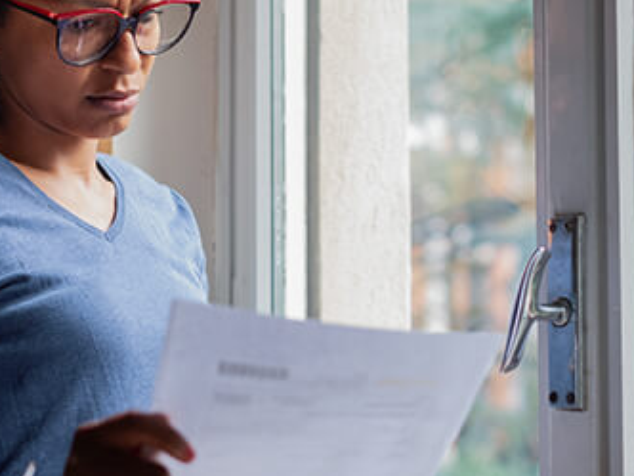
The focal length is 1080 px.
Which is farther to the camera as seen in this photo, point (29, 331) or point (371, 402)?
point (29, 331)

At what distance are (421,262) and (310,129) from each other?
11.1 inches

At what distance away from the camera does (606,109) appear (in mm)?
1048

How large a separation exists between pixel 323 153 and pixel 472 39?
1.11ft

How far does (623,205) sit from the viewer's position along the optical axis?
40.4 inches

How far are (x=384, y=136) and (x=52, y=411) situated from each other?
0.73 m

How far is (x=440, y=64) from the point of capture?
135 centimetres

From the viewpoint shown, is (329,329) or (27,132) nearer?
(329,329)

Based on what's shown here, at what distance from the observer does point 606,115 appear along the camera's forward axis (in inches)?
41.2

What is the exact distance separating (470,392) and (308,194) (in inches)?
35.8

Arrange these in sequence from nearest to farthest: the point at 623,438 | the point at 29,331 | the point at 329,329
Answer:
the point at 329,329 < the point at 29,331 < the point at 623,438

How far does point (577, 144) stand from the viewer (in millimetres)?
1061

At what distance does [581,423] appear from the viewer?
3.44ft

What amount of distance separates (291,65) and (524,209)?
20.3 inches

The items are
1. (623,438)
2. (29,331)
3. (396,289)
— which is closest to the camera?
(29,331)

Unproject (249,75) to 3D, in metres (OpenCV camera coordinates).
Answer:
(-0.10, -0.23, 1.53)

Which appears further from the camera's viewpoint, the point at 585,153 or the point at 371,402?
the point at 585,153

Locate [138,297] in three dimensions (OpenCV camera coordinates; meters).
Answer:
(-0.16, 0.05, 0.94)

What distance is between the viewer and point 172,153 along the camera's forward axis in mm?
1529

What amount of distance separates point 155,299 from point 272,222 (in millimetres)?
576

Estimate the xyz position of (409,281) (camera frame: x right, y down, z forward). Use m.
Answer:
(0.12, 0.06, 1.42)

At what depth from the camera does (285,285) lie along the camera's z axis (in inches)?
60.1

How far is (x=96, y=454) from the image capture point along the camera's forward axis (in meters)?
0.58
